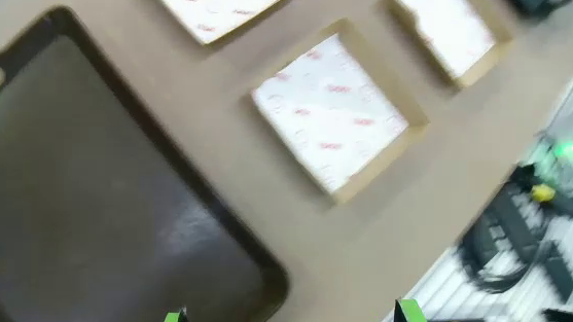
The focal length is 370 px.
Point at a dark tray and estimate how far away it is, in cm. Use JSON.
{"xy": [102, 236], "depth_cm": 31.9}
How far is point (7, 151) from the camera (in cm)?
29.7
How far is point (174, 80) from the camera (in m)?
0.342
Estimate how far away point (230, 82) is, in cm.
35.5
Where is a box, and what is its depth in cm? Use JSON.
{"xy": [339, 109], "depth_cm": 37.9}
